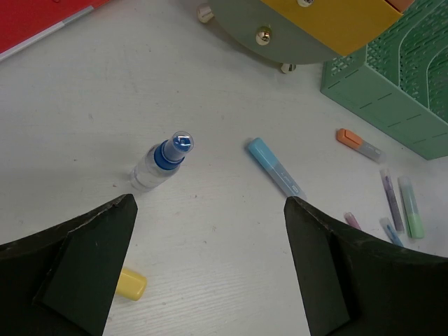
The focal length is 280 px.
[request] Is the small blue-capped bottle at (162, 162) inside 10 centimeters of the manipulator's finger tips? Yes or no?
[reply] Yes.
